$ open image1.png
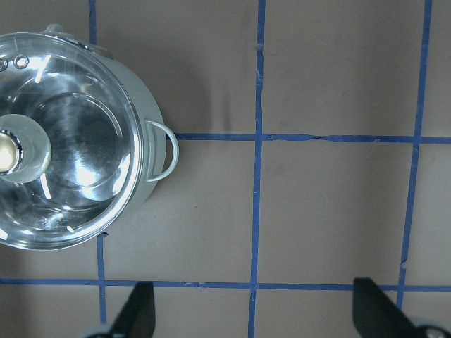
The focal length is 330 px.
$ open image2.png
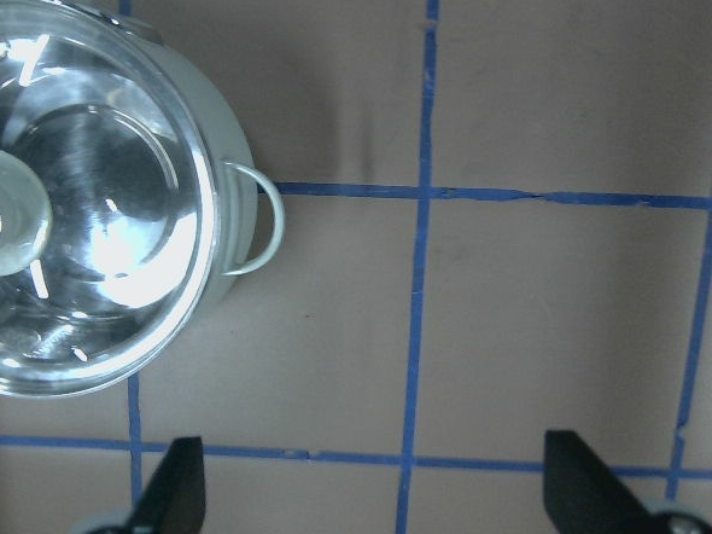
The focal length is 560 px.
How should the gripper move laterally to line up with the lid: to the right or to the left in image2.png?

left

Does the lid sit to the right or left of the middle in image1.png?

left

